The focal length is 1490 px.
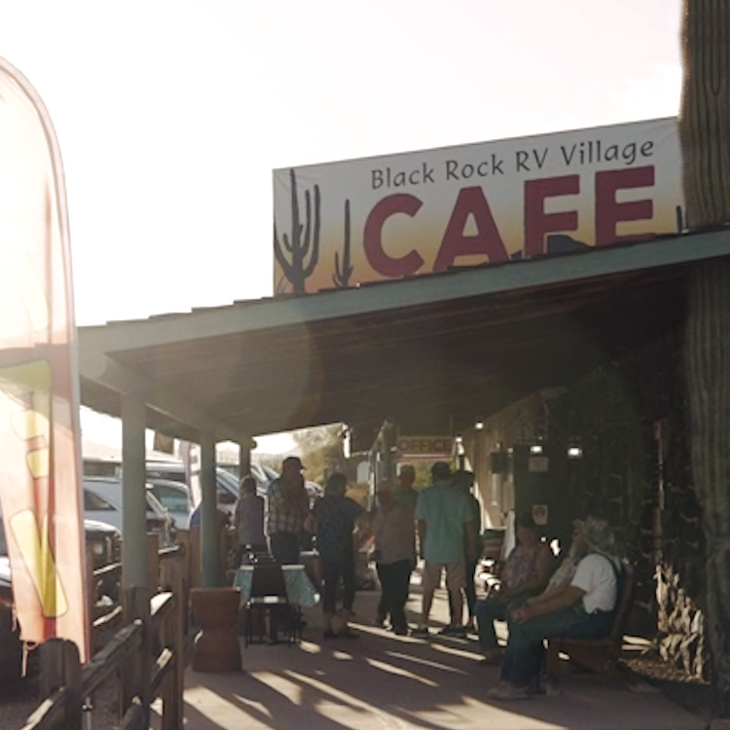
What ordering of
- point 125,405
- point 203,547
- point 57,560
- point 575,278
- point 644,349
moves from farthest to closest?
point 203,547
point 644,349
point 125,405
point 575,278
point 57,560

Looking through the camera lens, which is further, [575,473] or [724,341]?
[575,473]

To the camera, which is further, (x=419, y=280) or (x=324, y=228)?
(x=324, y=228)

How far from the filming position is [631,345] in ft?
44.0

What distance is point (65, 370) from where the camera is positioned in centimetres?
699

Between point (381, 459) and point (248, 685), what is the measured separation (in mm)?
24413

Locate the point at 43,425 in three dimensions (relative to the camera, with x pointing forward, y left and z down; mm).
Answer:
(7034, 1525, 288)

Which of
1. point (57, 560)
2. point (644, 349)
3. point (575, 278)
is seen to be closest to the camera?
point (57, 560)

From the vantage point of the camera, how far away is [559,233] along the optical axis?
22340 mm

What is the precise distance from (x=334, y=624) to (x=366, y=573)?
9968 millimetres

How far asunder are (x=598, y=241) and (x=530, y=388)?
18.2 feet

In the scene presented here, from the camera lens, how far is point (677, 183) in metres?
22.3

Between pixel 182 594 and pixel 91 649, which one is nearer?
pixel 91 649

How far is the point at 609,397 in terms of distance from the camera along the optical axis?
48.5ft

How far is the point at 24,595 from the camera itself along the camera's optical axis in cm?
720

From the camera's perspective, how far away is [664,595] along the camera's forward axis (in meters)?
13.1

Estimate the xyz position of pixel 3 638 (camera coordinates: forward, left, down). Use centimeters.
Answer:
(1089, 267, 202)

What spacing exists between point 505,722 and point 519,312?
9.55 ft

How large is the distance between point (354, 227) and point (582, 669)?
41.0ft

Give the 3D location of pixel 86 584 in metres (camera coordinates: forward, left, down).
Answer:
(7.20, 1.36, 1.07)

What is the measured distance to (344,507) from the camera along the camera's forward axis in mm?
14821

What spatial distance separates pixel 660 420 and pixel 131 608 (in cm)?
670

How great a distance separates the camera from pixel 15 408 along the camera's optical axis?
23.1ft
